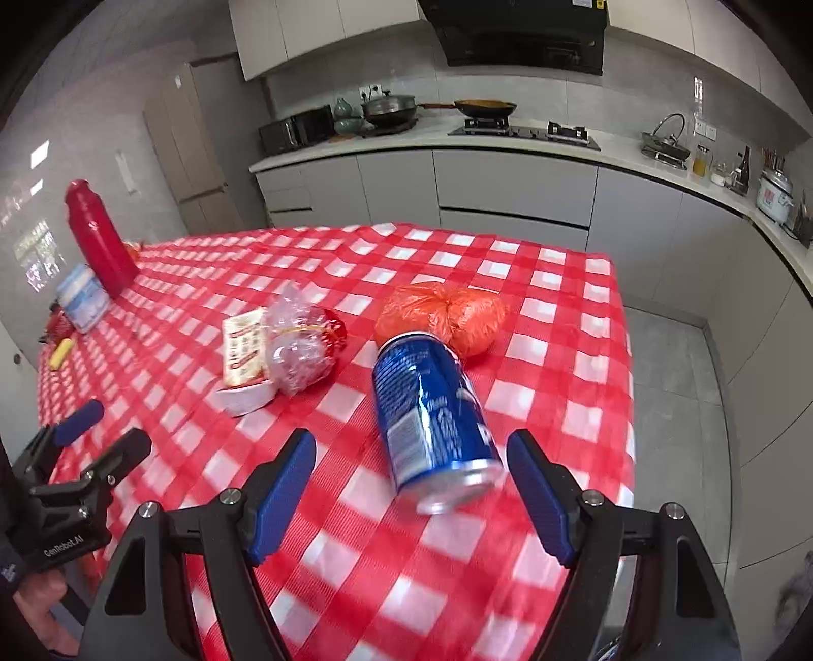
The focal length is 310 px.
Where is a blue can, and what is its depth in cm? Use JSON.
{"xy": [444, 460], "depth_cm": 14.9}
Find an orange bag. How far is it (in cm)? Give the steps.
Pixel: (467, 318)
Edge pixels: (382, 310), (499, 327)
Span in pixels = sqrt((499 - 382)^2 + (327 - 310)^2) = 118 px
True span: about 9.6 cm
Distance = focal length * true span / span in pixels = 310 * 9.6 / 118 = 25.2 cm
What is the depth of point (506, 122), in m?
1.278
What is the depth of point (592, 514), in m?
0.064
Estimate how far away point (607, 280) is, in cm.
31.3
